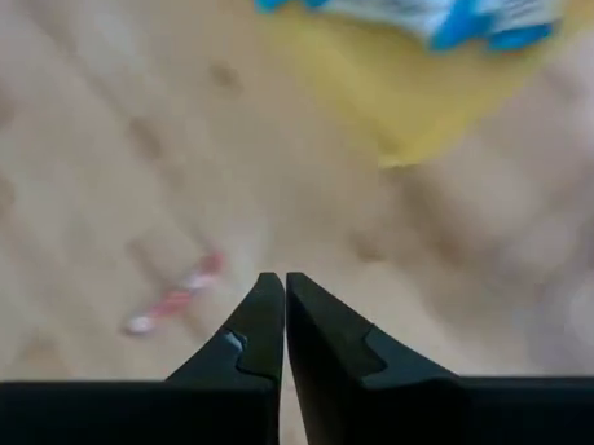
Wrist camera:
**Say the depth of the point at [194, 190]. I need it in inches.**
Approx. 10.9 inches

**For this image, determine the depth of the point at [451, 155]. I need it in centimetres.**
Approx. 26.4 centimetres

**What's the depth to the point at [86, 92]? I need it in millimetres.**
Approx. 282 millimetres

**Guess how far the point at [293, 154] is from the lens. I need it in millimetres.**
Approx. 271 millimetres

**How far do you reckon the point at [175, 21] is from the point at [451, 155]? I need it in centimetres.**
Approx. 19.8 centimetres

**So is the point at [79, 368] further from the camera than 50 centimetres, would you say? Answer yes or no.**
No

